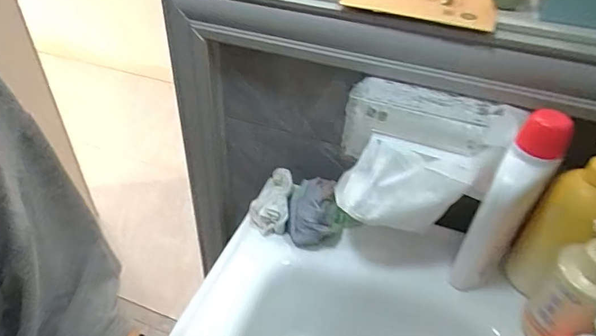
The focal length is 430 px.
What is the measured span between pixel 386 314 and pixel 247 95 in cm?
40.7

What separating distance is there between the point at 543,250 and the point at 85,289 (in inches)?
20.06

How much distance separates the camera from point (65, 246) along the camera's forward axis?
30.9cm

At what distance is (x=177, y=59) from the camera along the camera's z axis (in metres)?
0.69

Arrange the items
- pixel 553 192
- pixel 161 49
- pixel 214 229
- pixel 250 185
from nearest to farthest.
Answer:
pixel 553 192, pixel 250 185, pixel 214 229, pixel 161 49

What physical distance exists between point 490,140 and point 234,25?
0.37 meters

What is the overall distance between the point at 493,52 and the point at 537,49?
4.3 centimetres

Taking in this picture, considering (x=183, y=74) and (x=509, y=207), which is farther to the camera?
(x=183, y=74)

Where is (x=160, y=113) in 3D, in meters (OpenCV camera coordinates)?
(-0.757, -0.302, 2.305)

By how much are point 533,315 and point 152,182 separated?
5.365ft

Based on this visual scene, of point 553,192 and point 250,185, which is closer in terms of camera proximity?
point 553,192

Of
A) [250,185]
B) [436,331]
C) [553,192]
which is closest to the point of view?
[553,192]

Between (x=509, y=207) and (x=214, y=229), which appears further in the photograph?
(x=214, y=229)

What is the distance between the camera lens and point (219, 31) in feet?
2.03

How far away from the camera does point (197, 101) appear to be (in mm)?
737

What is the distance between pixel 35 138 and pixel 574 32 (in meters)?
0.53

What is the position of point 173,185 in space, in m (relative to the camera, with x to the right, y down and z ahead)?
(-0.553, 0.075, 1.854)

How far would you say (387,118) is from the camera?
55.6cm

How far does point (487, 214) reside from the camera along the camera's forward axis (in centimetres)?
53.1

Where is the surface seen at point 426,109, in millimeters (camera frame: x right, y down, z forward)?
(159, -74, 540)

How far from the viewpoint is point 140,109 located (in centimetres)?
231.2

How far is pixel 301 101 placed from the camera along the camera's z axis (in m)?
0.70

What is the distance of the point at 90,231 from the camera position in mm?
324
